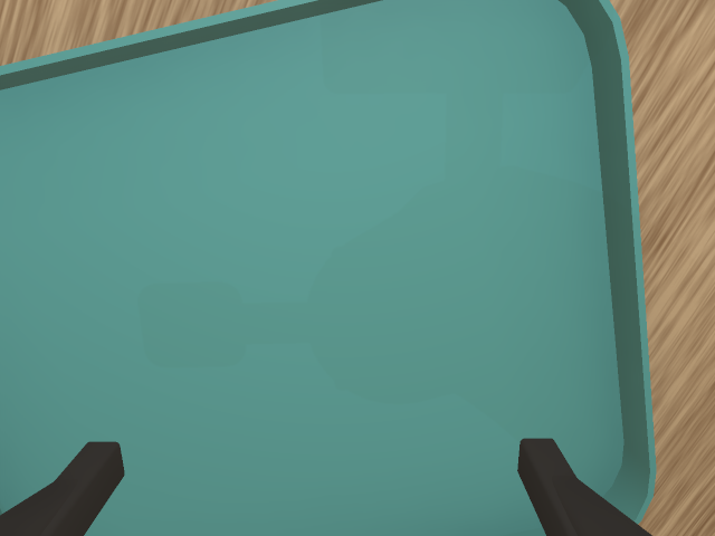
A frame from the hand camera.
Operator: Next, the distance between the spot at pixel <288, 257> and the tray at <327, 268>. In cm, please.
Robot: A straight line from the spot at pixel <288, 257> to the tray at <327, 268> would be 1.3 centimeters long.
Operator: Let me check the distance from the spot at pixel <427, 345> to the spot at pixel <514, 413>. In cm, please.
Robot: The segment joining the spot at pixel <427, 345> and the spot at pixel <514, 413> has a length of 4.1 centimeters.
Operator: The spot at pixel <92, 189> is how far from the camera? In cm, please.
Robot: Looking through the camera, the spot at pixel <92, 189> is about 15.0 centimeters away.
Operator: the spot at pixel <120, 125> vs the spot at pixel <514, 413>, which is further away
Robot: Of the spot at pixel <120, 125> and the spot at pixel <514, 413>, the more distant from the viewpoint is the spot at pixel <514, 413>.
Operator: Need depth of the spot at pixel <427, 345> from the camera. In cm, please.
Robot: Measured from the camera, the spot at pixel <427, 345> is 16.6 centimeters away.
